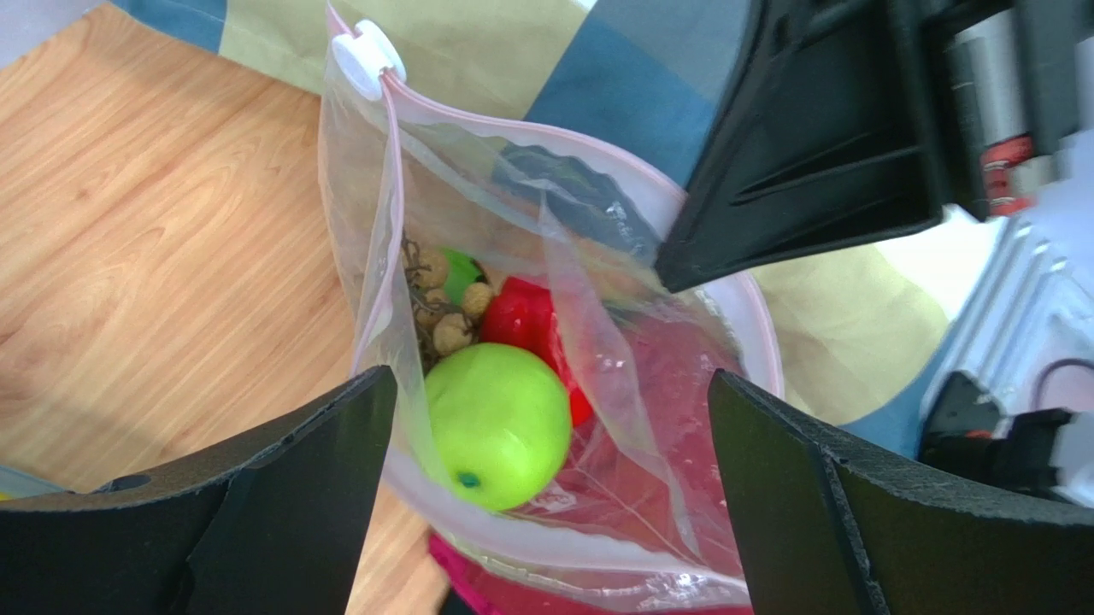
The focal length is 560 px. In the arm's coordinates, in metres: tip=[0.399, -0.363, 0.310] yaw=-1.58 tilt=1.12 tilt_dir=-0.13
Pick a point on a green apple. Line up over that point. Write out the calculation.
Green apple: at (484, 447)
Spot straight below the gripper: (456, 420)
Offset right in the image ~ -0.004 m
Offset up in the image ~ -0.018 m
Image right, in the arm's axes = (cos(yaw), sin(yaw)) = (cos(-1.58), sin(-1.58)) = (-0.009, -1.000)
Image up, in the arm's axes = (-sin(yaw), cos(yaw)) = (1.000, -0.009)
Move = offset right * image right + offset up * image up = -0.004 * (-0.009, -1.000) + (-0.018) * (1.000, -0.009) = (-0.018, 0.004) m
New position = tip + move = (0.399, -0.363) + (-0.018, 0.004) = (0.381, -0.359) m
Length of the move = sqrt((-0.018)**2 + 0.004**2) = 0.018 m
Lined up before the move (within 0.02 m)? 0.018 < 0.02, so yes
